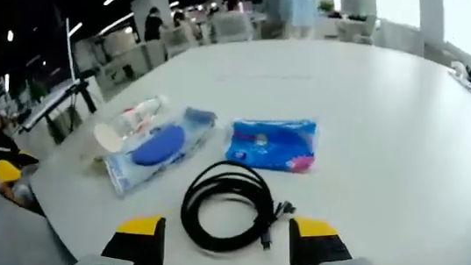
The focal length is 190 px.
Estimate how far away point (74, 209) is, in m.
0.231
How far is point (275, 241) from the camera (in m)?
0.162
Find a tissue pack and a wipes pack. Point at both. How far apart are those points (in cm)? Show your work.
Tissue pack: pixel (273, 144), depth ≈ 27.0 cm
Wipes pack: pixel (157, 147), depth ≈ 31.4 cm
Gap in the image plane ≈ 19.2 cm
Depth gap = 31.4 − 27.0 = 4.4 cm
Straight-line distance = √(gap in the image plane² + depth gap²) = √(19.2² + 4.4²) = 19.7 cm
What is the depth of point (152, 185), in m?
0.258
